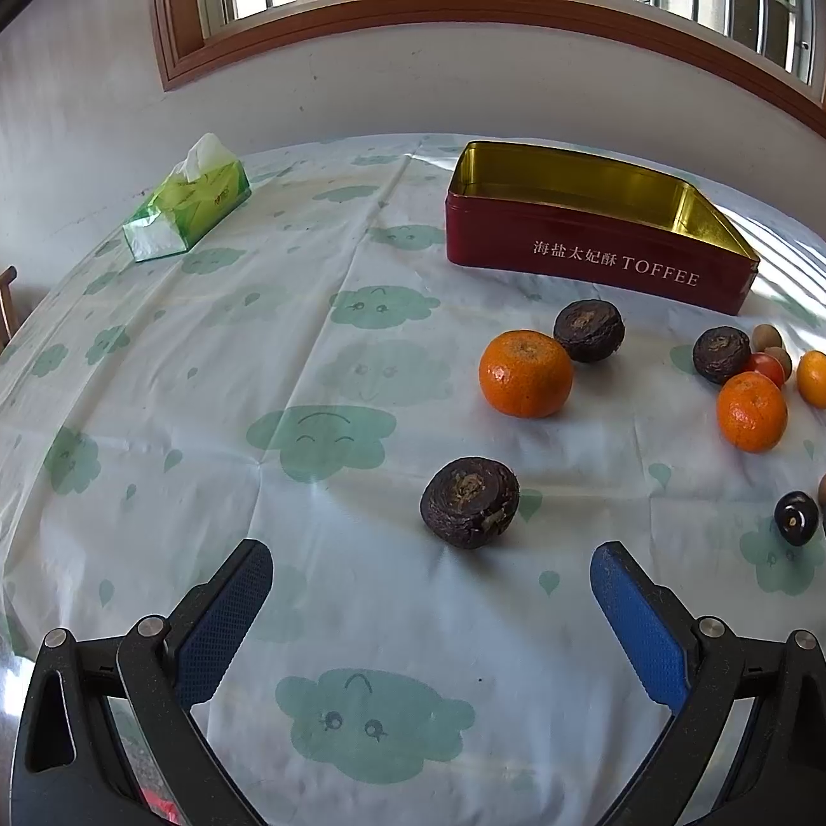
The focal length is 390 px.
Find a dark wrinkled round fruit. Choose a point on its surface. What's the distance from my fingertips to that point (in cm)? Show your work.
Where the fingertips would meet: at (430, 531), depth ≈ 13.1 cm
Dark wrinkled round fruit: at (469, 503), depth ≈ 13.1 cm
Ahead = object depth - fingertip depth = 13.1 - 13.1 = 0.0 cm
Right of the fingertips ≈ 1.3 cm
Down from the fingertips ≈ -1.0 cm
Straight-line distance = √(ahead² + right² + down²) = √(0.0² + 1.3² + (-1.0)²) = 1.6 cm
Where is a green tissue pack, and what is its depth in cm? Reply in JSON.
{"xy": [208, 185], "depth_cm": 30.5}
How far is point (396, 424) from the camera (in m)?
0.177
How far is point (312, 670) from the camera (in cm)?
11.7
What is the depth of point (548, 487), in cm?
15.5
